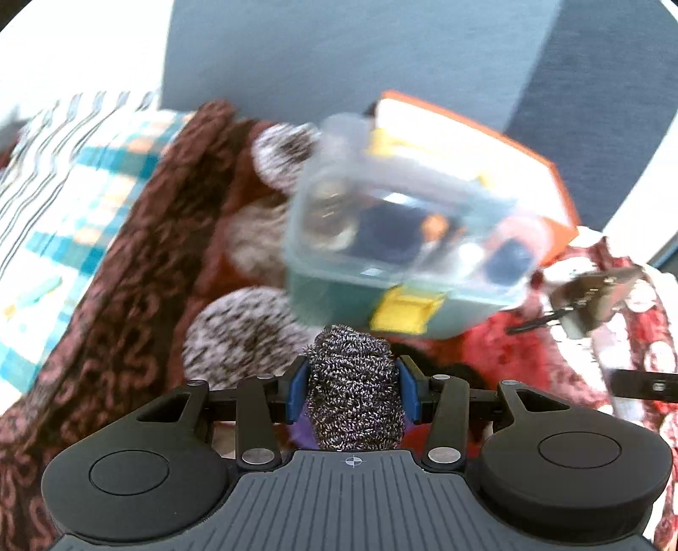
The spot at pixel (355, 181) sits 0.197m from the camera.
Seen from the camera, the spot at pixel (579, 347) lies at a depth of 0.423m.
In this image, the depth of the spot at pixel (459, 58) is roughly 0.376m.
The camera sees the spot at pixel (282, 114) at a depth of 0.455m.
The estimated depth of the spot at pixel (344, 385) from the camera is 0.127m.
From the viewpoint of this photo, the spot at pixel (147, 77) is 0.407m away.
